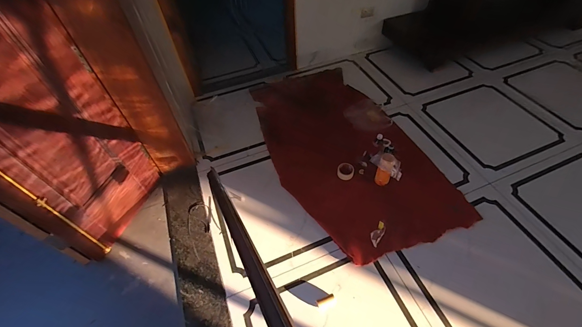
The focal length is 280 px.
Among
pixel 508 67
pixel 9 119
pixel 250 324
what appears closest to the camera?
pixel 9 119

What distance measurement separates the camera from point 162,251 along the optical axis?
4.873 ft

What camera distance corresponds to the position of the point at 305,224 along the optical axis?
156.2cm

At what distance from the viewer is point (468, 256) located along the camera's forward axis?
4.654 ft

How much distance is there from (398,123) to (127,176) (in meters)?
1.70

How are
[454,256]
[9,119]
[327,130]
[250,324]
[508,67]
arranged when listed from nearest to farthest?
[9,119], [250,324], [454,256], [327,130], [508,67]

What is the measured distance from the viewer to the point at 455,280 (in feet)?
4.53

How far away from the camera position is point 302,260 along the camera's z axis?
1.43m

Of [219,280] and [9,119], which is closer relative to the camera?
[9,119]

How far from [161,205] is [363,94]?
162.5 centimetres

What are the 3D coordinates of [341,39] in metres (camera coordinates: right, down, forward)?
(0.436, -1.073, 2.412)

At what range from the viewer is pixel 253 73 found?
2.50m

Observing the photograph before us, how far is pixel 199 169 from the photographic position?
182.9 cm

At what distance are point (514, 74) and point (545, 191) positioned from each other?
46.69 inches

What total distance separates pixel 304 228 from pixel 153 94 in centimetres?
105.7

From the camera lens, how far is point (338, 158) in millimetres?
1793

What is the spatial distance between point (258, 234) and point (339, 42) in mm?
1793

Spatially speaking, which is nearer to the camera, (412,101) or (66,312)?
(66,312)

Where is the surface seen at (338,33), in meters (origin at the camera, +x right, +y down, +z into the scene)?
(0.406, -1.106, 2.379)

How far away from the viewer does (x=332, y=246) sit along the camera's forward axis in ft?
4.80

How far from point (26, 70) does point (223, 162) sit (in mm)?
1053

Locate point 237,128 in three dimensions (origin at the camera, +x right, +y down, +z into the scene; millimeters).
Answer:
(-385, -251, 2030)

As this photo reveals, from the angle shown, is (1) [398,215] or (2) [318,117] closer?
(1) [398,215]
